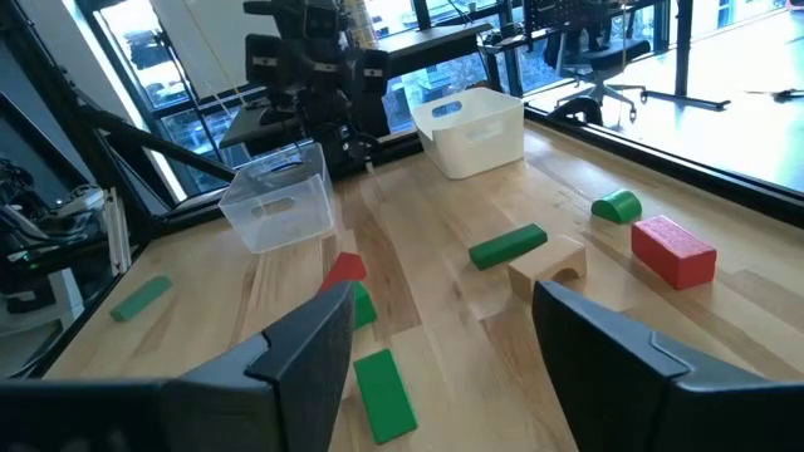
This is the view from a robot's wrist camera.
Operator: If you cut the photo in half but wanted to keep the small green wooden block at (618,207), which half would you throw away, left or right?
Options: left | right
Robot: left
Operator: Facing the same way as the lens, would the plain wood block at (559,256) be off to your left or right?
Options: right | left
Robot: right
